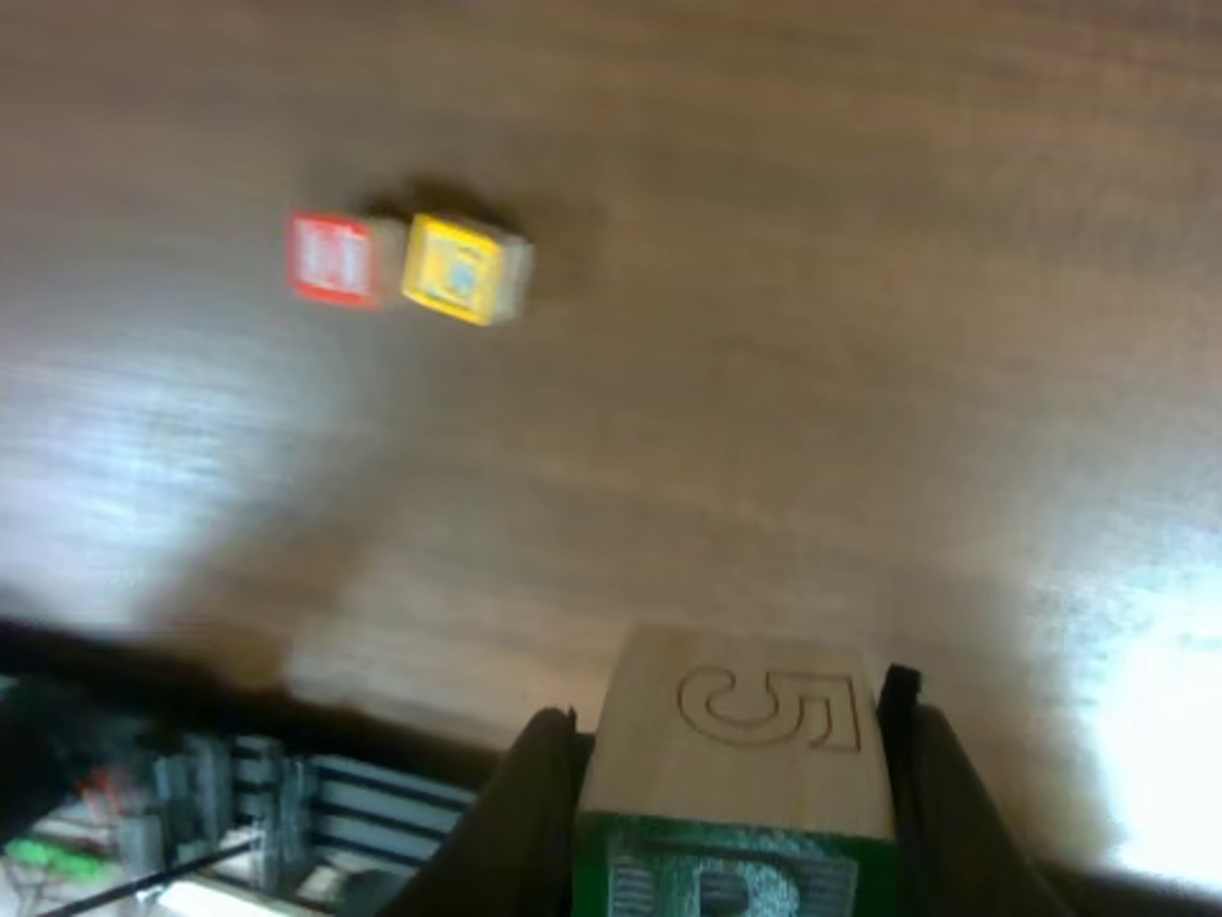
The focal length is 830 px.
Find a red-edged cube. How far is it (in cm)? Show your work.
Location: (329, 240)
Edges: (334, 217), (334, 304)
Span in pixels = 304 - 217 = 87 px
Physical span ≈ 3.1 cm
Depth = focal length * physical span / span in pixels = 830 * 3.1 / 87 = 29.6 cm
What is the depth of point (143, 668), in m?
0.408
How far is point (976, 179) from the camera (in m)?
0.278
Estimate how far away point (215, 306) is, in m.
0.344
